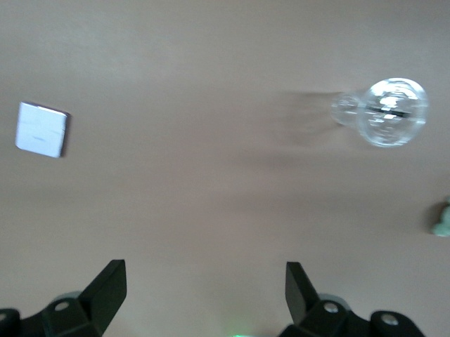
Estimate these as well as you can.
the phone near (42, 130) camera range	49.9 cm
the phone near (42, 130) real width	8.9 cm
